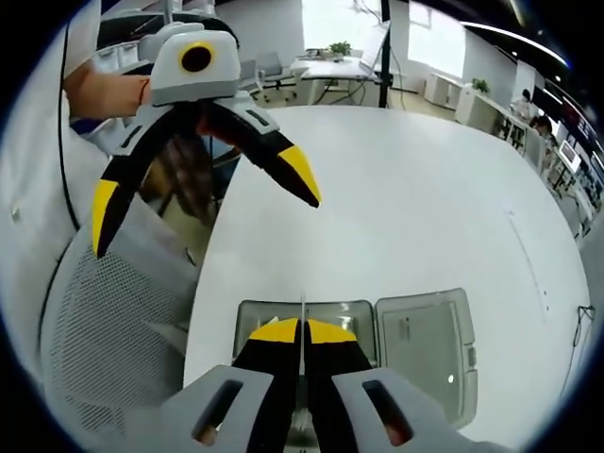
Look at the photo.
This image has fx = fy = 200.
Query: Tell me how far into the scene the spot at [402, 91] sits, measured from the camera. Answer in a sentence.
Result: It's 133.0 inches away.
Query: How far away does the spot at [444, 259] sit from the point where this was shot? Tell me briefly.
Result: Maybe 8.7 inches.
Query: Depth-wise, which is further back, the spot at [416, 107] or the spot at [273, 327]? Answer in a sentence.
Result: The farther one is the spot at [416, 107].
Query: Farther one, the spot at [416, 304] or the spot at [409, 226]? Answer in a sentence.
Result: The spot at [409, 226], it's more distant.
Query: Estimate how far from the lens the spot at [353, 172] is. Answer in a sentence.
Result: It's 13.2 inches away.
